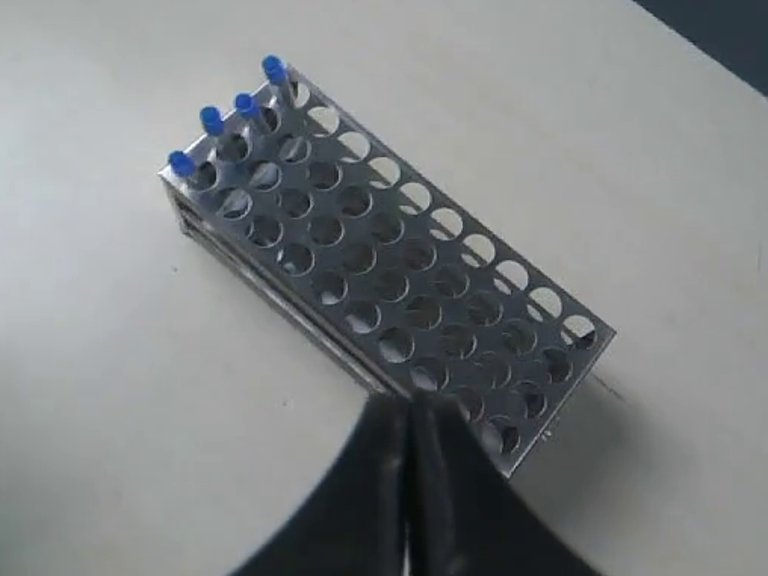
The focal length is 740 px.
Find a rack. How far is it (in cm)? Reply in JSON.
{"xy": [389, 263], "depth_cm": 44.6}
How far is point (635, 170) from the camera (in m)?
0.599
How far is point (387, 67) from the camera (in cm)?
60.1
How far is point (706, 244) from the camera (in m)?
0.581
